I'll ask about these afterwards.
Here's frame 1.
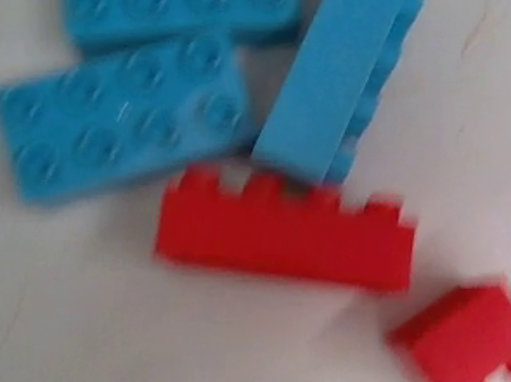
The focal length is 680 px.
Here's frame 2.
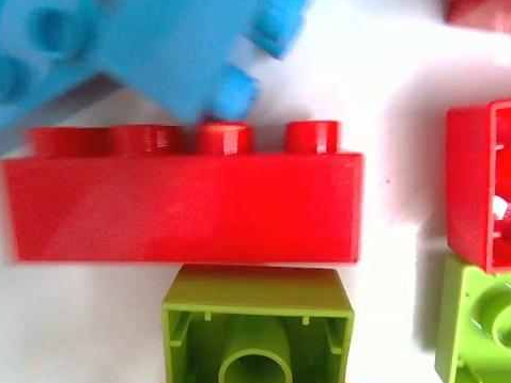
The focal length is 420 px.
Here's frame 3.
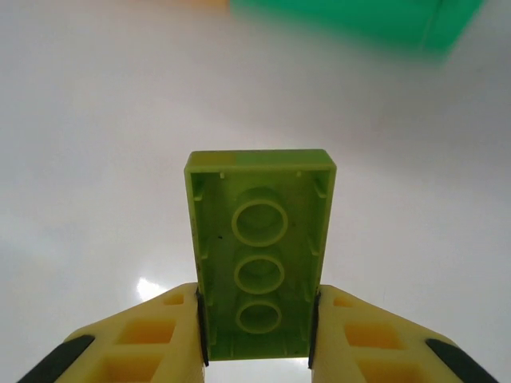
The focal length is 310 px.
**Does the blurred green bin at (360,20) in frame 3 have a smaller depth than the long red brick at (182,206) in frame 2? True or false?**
False

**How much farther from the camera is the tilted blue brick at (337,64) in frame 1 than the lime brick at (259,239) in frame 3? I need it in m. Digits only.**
0.094

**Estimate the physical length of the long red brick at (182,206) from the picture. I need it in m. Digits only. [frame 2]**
0.062

